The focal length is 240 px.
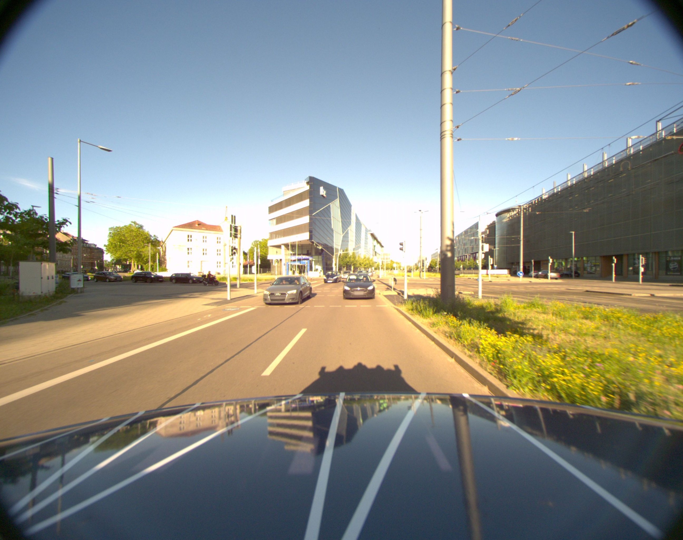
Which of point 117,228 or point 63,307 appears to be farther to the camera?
point 117,228

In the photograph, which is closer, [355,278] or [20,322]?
[20,322]

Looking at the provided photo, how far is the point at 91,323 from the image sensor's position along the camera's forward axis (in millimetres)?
7731

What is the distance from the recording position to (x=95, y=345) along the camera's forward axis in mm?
5859

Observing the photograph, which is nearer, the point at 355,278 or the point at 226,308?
the point at 226,308

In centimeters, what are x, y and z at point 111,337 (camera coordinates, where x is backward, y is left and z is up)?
(-654, 632, -178)

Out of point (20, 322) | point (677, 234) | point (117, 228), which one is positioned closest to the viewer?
point (20, 322)

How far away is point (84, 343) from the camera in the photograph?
596 cm

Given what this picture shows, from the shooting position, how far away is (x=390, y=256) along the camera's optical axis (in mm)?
51430

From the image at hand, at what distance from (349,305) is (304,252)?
177ft

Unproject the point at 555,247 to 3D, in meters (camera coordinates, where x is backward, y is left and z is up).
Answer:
(-62.89, -55.80, 6.51)

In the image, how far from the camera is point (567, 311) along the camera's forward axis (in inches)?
344

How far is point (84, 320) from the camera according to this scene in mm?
8106

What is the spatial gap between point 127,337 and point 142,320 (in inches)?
90.2

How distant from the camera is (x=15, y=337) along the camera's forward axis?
20.0 feet

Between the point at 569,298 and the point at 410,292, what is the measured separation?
30.2 feet

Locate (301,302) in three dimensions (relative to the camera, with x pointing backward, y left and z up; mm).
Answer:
(-11811, 2034, -1485)

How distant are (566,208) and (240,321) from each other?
78.6 m

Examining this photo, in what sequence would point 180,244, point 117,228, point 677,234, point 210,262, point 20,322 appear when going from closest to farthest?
point 20,322, point 677,234, point 180,244, point 210,262, point 117,228

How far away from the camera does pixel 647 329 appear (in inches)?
240

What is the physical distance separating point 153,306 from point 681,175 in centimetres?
6365

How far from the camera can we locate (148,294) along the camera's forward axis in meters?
16.7

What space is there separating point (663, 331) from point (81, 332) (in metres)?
15.3
